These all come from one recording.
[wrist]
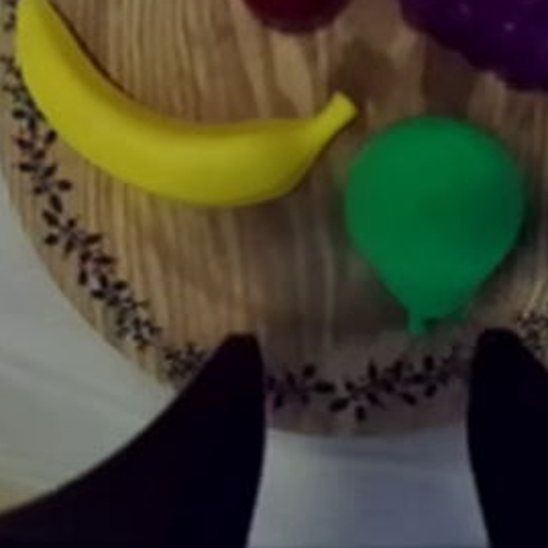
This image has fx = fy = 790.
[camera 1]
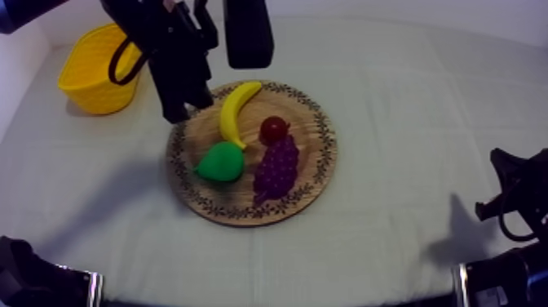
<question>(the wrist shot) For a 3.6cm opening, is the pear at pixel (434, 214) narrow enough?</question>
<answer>no</answer>
